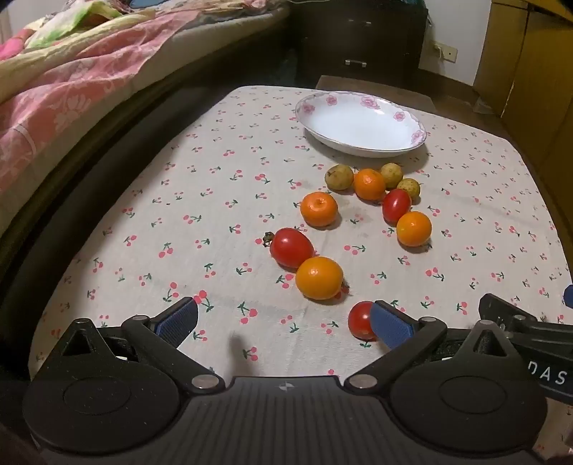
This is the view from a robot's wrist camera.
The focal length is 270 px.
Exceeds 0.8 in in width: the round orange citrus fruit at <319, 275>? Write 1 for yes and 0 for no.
1
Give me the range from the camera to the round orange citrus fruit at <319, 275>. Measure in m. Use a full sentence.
From where the picture was taken, the round orange citrus fruit at <319, 275> is about 0.191 m away.
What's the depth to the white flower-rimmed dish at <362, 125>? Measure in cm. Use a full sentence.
The white flower-rimmed dish at <362, 125> sits 36.7 cm from the camera.
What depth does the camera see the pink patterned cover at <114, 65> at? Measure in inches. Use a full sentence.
The distance between the lens and the pink patterned cover at <114, 65> is 8.7 in.
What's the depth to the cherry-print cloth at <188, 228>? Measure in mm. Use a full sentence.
From the lens, the cherry-print cloth at <188, 228> is about 251 mm away.
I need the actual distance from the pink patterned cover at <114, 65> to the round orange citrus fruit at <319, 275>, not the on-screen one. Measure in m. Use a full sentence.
Taking depth into account, the pink patterned cover at <114, 65> and the round orange citrus fruit at <319, 275> are 0.335 m apart.
